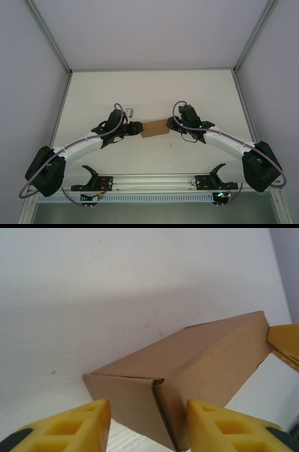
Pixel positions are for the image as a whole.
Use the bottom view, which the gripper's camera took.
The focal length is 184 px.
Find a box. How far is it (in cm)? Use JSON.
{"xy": [196, 363], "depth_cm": 10.4}
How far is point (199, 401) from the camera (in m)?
0.086
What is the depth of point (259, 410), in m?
0.343
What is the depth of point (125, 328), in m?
0.198
